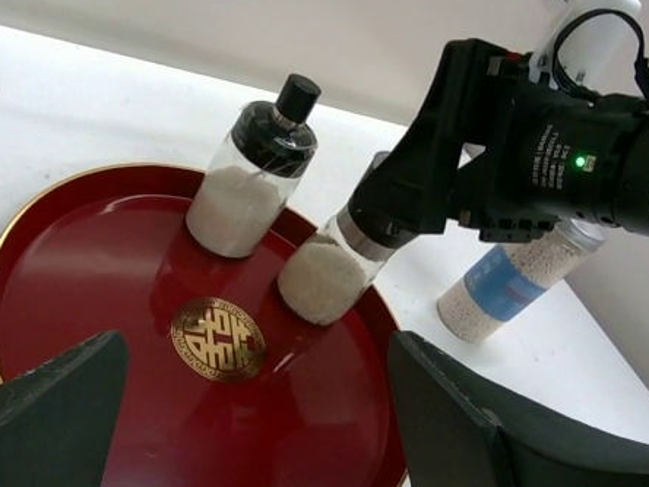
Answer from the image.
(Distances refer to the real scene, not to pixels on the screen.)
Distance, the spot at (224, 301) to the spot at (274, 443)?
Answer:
4 inches
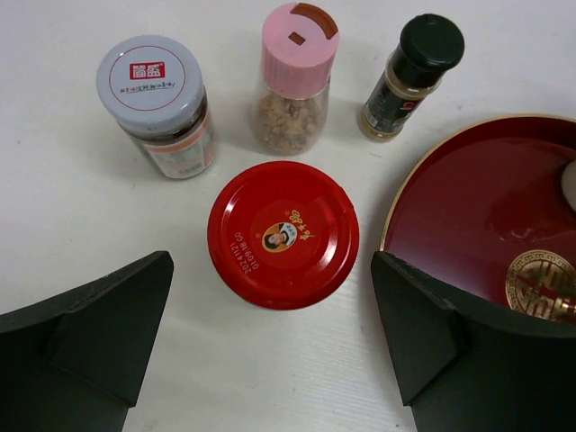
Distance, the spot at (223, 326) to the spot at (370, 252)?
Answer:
5 inches
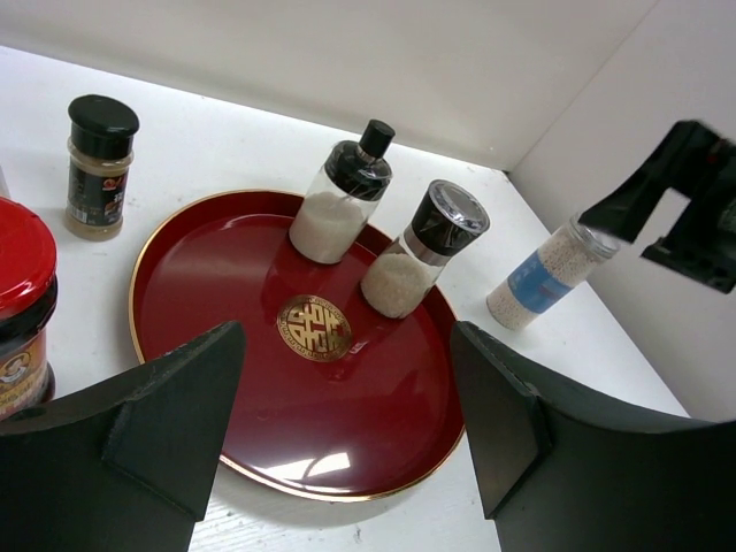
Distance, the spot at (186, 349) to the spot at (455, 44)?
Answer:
27 inches
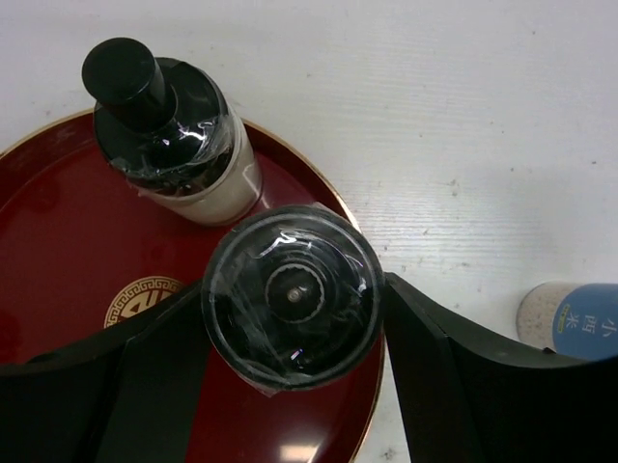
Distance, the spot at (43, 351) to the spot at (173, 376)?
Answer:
8 inches
